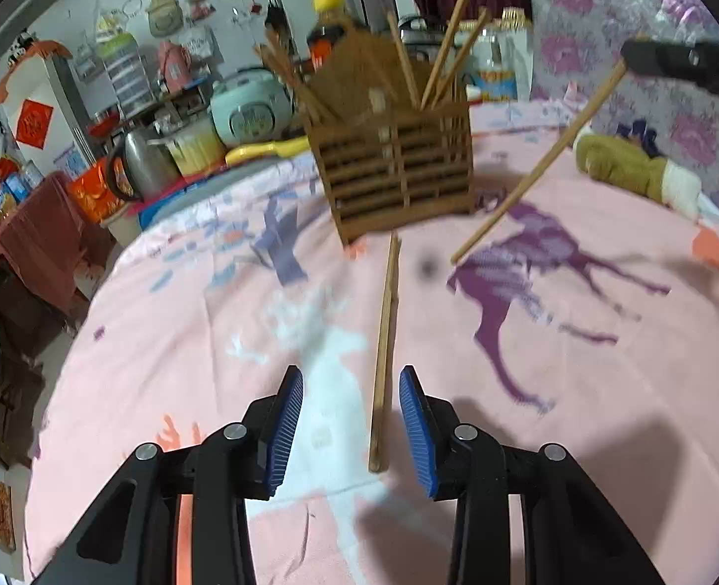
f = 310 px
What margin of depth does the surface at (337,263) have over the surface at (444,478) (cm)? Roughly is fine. 20 centimetres
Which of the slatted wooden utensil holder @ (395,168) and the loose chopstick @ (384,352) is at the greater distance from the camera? The slatted wooden utensil holder
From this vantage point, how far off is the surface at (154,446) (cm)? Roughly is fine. 6 centimetres
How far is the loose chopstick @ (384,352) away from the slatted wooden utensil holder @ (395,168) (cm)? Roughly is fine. 16 centimetres
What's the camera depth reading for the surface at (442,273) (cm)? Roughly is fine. 23 centimetres
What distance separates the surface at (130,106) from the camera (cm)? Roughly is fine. 123 centimetres
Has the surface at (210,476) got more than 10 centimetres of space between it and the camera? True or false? False
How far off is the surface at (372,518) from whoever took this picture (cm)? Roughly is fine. 12 centimetres
